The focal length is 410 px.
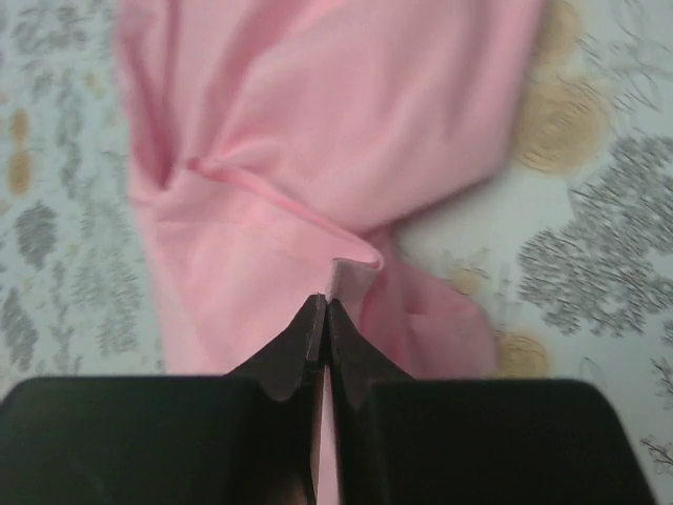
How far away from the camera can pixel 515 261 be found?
0.590 ft

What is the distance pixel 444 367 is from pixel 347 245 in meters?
0.072

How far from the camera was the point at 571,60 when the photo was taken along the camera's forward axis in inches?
6.64

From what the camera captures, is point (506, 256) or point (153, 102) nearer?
point (506, 256)

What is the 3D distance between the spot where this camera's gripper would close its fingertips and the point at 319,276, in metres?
0.032

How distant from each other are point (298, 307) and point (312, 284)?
0.042ft

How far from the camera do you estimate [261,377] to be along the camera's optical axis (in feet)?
0.254

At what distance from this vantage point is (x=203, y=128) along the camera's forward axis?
9.01 inches

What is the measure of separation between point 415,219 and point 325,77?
77 millimetres

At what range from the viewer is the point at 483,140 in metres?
0.167

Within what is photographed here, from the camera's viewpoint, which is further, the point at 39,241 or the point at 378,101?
the point at 39,241

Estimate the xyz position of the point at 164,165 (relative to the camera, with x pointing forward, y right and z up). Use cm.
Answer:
(24.0, -9.6, 5.3)

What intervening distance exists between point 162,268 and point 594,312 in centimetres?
20.1

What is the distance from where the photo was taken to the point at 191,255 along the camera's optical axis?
0.671 feet

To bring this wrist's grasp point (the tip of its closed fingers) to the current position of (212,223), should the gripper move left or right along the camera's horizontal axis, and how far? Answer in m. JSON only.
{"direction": "left", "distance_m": 0.054}

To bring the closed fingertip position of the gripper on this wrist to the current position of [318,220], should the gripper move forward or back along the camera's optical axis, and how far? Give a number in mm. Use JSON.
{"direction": "forward", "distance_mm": 30}

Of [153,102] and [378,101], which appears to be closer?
[378,101]

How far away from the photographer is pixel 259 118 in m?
0.204

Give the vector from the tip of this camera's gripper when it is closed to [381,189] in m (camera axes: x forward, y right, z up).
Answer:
(0.024, 0.024, 0.046)

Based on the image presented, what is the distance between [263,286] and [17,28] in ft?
1.162

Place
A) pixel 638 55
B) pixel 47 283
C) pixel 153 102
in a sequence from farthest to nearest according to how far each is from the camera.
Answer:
pixel 47 283, pixel 153 102, pixel 638 55

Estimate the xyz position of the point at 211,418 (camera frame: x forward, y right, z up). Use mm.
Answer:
(31, -9, -12)

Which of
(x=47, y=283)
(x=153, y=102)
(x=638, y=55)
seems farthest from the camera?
(x=47, y=283)

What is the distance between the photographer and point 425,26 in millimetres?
164

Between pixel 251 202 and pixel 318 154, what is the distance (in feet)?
0.123

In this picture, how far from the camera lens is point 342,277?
0.156 metres

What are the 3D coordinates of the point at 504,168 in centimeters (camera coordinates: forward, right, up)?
(18.1, 7.8, 3.9)
